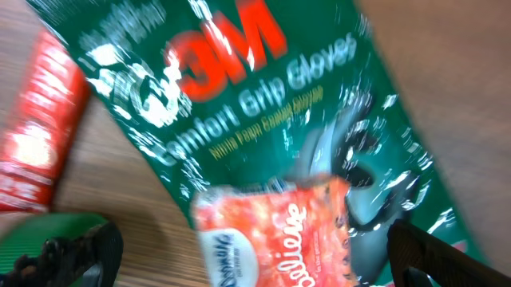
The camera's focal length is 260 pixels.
To center the teal packet located at (247, 92) on the tool axis, the gripper moves 0 cm left and 4 cm up.
